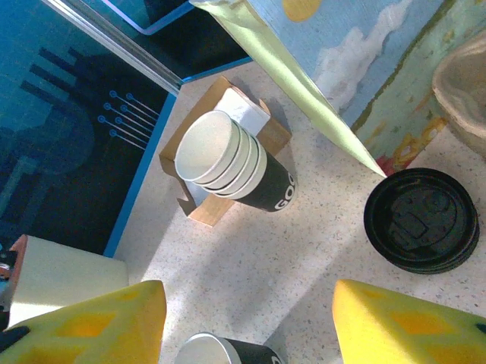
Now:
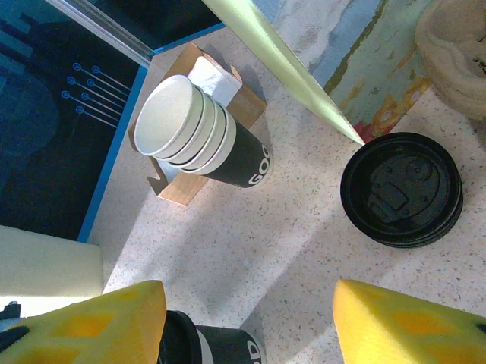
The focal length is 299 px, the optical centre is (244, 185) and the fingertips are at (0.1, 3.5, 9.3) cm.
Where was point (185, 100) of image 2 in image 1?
[225, 133]
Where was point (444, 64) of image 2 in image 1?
[459, 109]
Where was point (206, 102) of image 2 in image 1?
[242, 135]
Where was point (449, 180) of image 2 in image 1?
[466, 212]
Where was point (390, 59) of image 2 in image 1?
[410, 102]
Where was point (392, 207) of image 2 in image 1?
[412, 235]
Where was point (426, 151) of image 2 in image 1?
[444, 185]
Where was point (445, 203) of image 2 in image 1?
[462, 233]
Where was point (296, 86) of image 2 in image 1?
[323, 123]
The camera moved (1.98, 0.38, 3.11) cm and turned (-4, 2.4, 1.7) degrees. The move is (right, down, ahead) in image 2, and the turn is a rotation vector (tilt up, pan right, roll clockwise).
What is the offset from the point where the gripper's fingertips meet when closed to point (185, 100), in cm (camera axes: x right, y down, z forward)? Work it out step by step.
Match in image 1: (225, 133)
Lens distortion: small
With the camera's turn undone = (225, 133) rotated by (4, -2.4, -1.7) degrees = (210, 112)
Parallax in x = 210 - 185 = 25 px
Pixels from centre = 210 - 244 = -34 px
Depth = (focal length * move right - pixels from centre * move ahead) / parallax = (299 * 1.98 - (-34) * 3.11) / 25 = (592.02 - (-105.74)) / 25 = 697.76 / 25 = 27.9 cm
Right of the camera = (x - centre x) * depth / focal length = (185 - 244) * 27.9 / 299 = -5.5 cm
Down from the camera = (y - centre y) * depth / focal length = (100 - 185) * 27.9 / 299 = -7.9 cm
From the fingertips = (right, down, depth) - fingertips = (-5.5, -7.9, 27.9) - (0.1, 3.5, 9.3) = (-5.6, -11.4, 18.6) cm
Would the fingertips close on that exact spot? no
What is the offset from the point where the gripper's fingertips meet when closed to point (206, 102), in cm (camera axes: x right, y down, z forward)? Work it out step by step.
Match in image 1: (242, 135)
Lens distortion: small
With the camera's turn undone = (242, 135) rotated by (4, -2.4, -1.7) degrees = (228, 113)
Parallax in x = 228 - 206 = 22 px
Pixels from centre = 228 - 244 = -16 px
Depth = (focal length * move right - pixels from centre * move ahead) / parallax = (299 * 1.98 - (-16) * 3.11) / 22 = (592.02 - (-49.76)) / 22 = 641.78 / 22 = 29.2 cm
Right of the camera = (x - centre x) * depth / focal length = (206 - 244) * 29.2 / 299 = -3.7 cm
Down from the camera = (y - centre y) * depth / focal length = (102 - 185) * 29.2 / 299 = -8.1 cm
From the fingertips = (right, down, depth) - fingertips = (-3.7, -8.1, 29.2) - (0.1, 3.5, 9.3) = (-3.8, -11.6, 19.9) cm
Would the fingertips close on that exact spot? no
